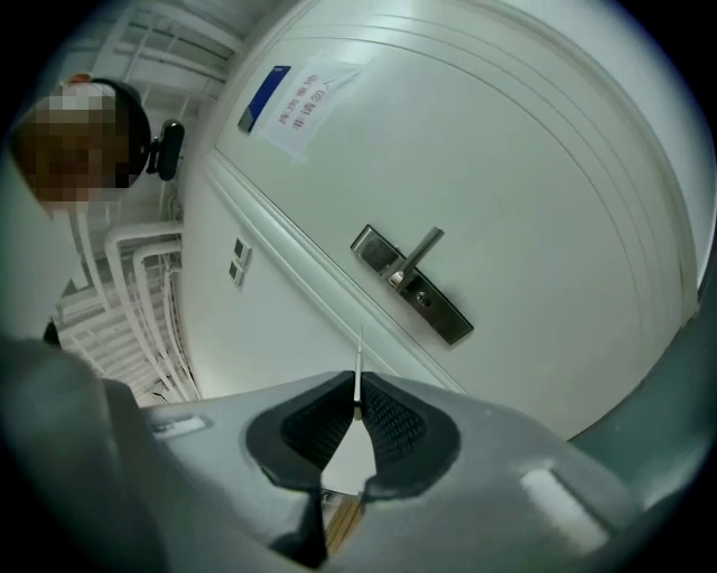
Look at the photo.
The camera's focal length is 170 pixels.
Operator: Give me the range from the camera to the spot at 468,326.
Robot: 32.5 centimetres
Operator: Next, the distance between the spot at 390,254 and the spot at 332,204.
Robot: 18.3 centimetres
Operator: Please estimate how far the spot at 291,276 lies from the spot at 489,316.
Robot: 49.4 centimetres
Operator: Going by depth from the camera, is the spot at 435,363 the nearer one relative to the spot at 291,276?
Robot: yes
Operator: Please tell me the depth of the spot at 390,254 as seen from the camera.
Robot: 34.9 centimetres
Operator: How much distance lies between the spot at 388,186 and the spot at 468,326, point to point?
Robot: 34.3 centimetres
